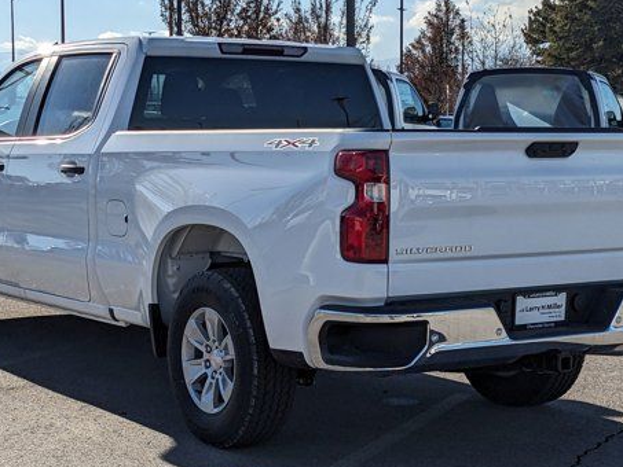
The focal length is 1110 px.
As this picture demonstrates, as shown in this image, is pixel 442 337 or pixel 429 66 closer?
pixel 442 337

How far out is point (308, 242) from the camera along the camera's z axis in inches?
179

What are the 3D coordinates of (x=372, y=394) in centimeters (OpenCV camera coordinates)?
(34, 90, 622)

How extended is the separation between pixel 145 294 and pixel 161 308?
0.16m

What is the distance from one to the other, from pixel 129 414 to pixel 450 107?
47160mm

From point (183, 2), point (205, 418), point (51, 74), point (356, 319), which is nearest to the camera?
point (356, 319)

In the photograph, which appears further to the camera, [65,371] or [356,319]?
[65,371]

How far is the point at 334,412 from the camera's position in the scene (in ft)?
19.2

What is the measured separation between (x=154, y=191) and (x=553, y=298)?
1956 millimetres

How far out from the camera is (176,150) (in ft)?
17.4

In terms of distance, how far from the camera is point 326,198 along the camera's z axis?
448 centimetres

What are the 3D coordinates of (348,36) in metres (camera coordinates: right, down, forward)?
(0.68, -3.63, 20.37)

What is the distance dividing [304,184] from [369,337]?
679mm

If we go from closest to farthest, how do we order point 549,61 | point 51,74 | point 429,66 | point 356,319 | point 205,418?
point 356,319 → point 205,418 → point 51,74 → point 429,66 → point 549,61

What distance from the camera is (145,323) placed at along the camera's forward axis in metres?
5.65

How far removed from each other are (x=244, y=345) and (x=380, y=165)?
108 centimetres

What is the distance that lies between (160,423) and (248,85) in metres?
2.01

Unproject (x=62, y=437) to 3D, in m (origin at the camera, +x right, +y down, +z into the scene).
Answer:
(-1.19, 0.98, 5.33)

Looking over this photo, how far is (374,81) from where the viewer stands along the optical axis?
6.90 m

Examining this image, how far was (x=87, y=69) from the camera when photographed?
20.8 feet

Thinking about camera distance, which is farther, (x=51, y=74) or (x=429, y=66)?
(x=429, y=66)

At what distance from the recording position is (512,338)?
15.6 ft

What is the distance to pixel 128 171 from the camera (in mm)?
5604
